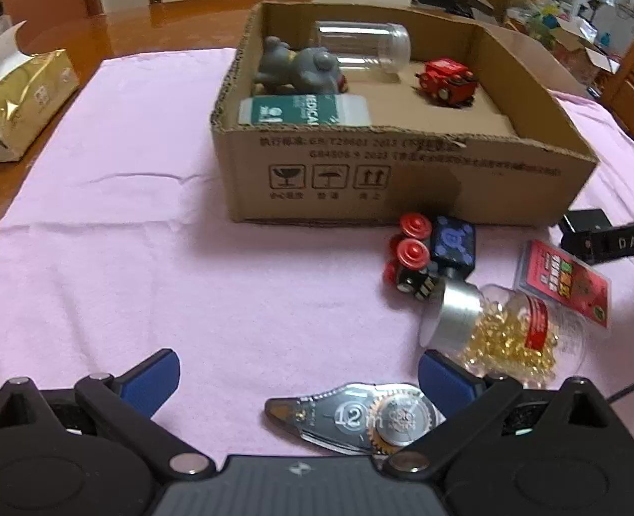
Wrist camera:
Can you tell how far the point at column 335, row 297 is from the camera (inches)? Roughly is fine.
8
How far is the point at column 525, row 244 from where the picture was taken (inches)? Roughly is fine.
10
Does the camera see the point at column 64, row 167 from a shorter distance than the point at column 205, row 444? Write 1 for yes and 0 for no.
0
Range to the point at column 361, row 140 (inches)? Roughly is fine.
7
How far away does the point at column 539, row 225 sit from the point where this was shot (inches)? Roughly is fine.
10
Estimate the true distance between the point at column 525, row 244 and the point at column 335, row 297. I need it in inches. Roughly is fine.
6
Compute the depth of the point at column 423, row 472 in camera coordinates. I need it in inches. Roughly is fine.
2
